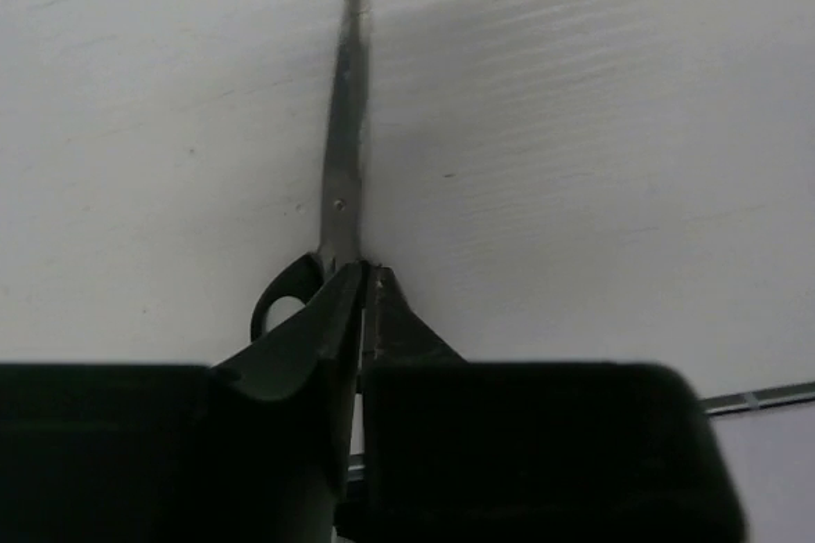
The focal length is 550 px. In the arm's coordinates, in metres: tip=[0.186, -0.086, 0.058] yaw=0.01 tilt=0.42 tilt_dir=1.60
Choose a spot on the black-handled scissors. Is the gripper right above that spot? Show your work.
Black-handled scissors: at (301, 280)
Going straight down, the gripper lands at: (372, 199)
Gap right in the image: about -0.027 m
Gap up in the image: about -0.033 m
Image right, in the arm's axes = (cos(yaw), sin(yaw)) = (cos(0.01), sin(0.01)) = (1.000, 0.010)
Image up, in the arm's axes = (-sin(yaw), cos(yaw)) = (-0.010, 1.000)
Move = gap right * image right + gap up * image up = -0.027 * (1.000, 0.010) + (-0.033) * (-0.010, 1.000) = (-0.027, -0.033) m
Goal = tip + move = (0.186, -0.086) + (-0.027, -0.033) = (0.159, -0.119) m
Distance to move = sqrt((-0.027)^2 + (-0.033)^2) = 0.043 m
Lined up (within 0.02 m)? 0.043 >= 0.02, so no
